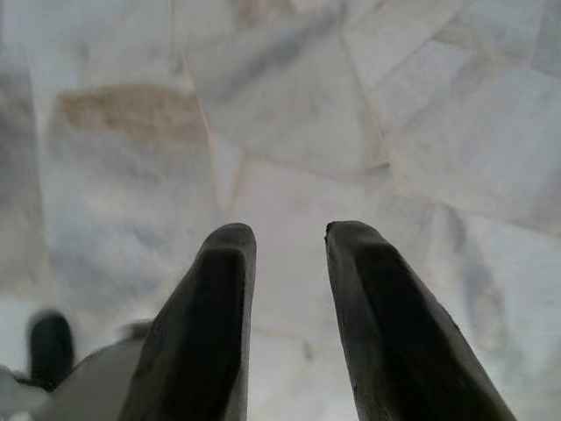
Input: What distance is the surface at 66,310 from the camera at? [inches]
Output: 24.7 inches
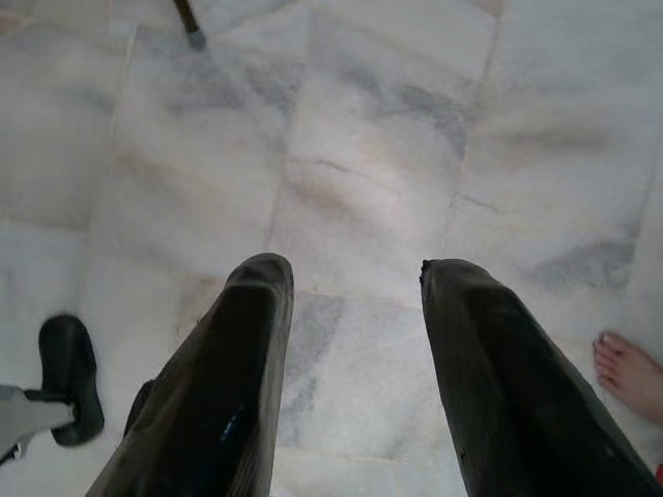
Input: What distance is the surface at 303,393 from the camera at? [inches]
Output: 25.4 inches
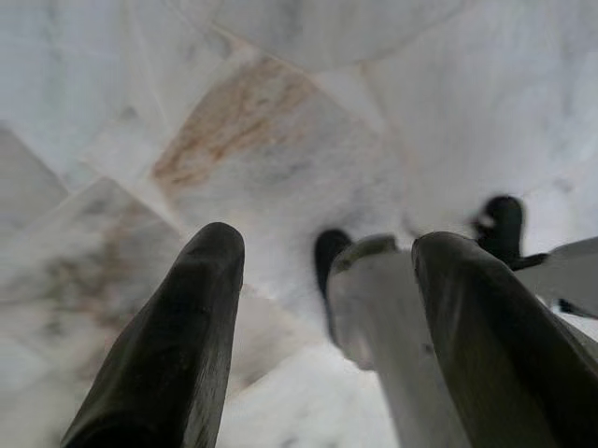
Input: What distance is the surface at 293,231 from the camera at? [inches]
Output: 24.0 inches
